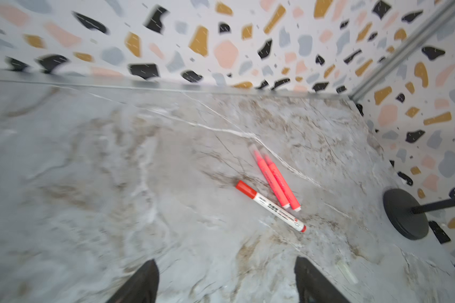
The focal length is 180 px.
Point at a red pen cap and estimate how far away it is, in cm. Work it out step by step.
Position in the image: (242, 186)
Endpoints: (237, 183), (255, 195)
Size in pixels = √((255 − 237)² + (195 − 183)²) = 22 px
Real size ≈ 3.8 cm
Distance from the camera = focal length × real size / size in pixels = 180 × 3.8 / 22 = 31.1 cm
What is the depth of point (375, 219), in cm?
40.2
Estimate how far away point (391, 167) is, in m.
0.501
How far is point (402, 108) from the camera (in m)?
0.525
